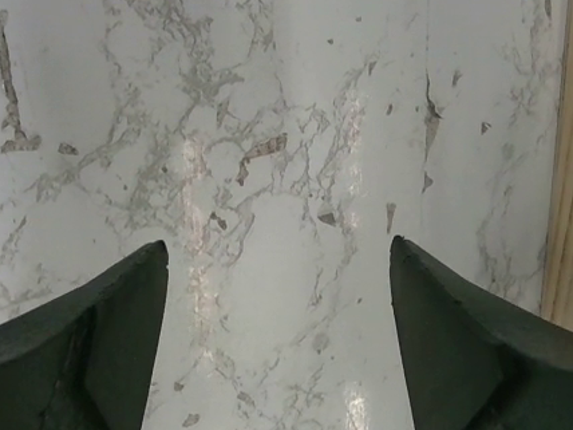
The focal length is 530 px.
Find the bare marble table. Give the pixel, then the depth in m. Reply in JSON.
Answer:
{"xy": [248, 66], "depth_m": 0.280}

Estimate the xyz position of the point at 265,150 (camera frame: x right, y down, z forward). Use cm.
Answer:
(-1.2, -3.7, 29.7)

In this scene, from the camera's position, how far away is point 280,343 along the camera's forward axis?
1.092 feet

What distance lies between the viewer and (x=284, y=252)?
0.318 meters

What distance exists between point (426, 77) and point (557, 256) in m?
0.196

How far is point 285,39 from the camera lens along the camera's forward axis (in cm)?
28.7

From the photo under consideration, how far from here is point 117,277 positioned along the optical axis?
0.375ft

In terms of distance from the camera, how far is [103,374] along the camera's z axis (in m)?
0.098

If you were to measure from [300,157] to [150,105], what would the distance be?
0.092 meters

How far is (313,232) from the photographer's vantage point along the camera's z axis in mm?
325

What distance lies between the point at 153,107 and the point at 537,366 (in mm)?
232

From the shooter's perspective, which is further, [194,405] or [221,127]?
[194,405]

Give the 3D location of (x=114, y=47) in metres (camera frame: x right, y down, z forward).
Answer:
(-0.083, -0.081, 0.248)

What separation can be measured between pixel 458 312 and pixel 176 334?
0.754ft

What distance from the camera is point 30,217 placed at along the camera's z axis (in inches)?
9.83

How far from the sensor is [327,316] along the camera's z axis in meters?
0.344

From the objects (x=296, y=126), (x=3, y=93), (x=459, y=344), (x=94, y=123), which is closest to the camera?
(x=459, y=344)

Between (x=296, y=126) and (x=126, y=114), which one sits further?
(x=296, y=126)
